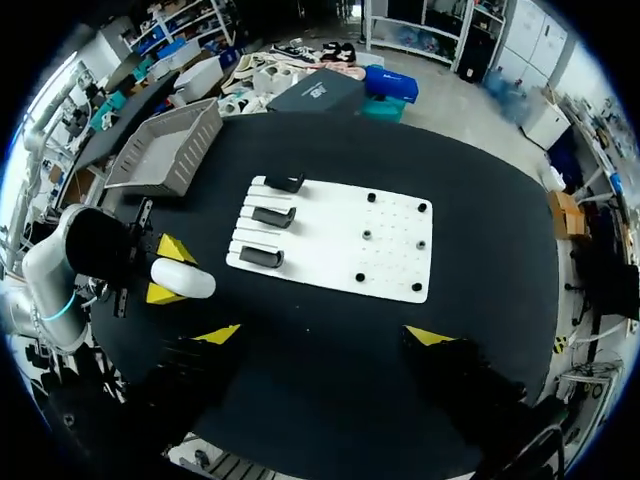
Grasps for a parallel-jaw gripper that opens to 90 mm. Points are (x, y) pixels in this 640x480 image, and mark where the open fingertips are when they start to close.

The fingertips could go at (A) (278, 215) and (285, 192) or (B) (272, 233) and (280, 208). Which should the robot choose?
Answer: B

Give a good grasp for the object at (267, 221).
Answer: [[273, 234], [280, 208]]

